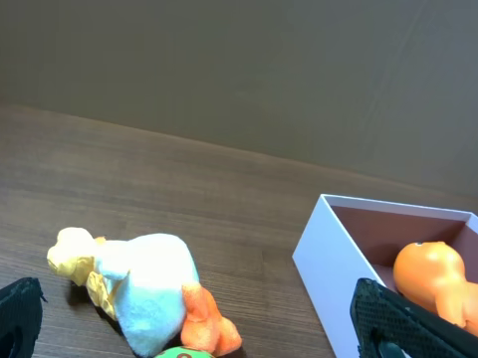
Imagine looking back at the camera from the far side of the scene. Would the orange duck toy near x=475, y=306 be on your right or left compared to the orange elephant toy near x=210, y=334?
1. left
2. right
1

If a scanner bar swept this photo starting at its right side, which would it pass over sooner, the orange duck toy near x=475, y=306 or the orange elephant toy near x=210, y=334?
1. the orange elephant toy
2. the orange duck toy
2

